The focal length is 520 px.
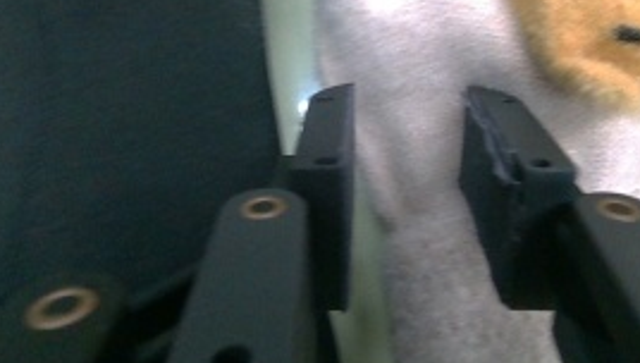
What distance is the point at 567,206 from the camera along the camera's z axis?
6.9 cm

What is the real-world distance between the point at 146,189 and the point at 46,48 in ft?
0.118

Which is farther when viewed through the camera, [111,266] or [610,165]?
[111,266]

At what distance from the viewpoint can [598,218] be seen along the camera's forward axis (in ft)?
0.208

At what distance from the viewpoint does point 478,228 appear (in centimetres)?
8.7

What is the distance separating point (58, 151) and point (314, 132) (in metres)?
0.057

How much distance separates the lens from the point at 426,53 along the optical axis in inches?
3.72

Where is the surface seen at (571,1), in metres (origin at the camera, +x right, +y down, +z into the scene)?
(0.040, -0.028, 0.076)

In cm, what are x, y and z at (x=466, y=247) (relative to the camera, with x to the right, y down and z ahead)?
(2.9, 1.3, 10.0)

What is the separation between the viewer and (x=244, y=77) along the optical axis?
115mm

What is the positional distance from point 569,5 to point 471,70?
0.021m

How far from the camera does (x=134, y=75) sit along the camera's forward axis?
111mm

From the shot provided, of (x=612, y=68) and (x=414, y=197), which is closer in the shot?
(x=612, y=68)

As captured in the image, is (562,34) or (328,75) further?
(328,75)

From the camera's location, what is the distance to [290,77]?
13.6cm

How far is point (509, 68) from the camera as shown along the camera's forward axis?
88 mm

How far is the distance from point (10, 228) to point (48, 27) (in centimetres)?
4.1
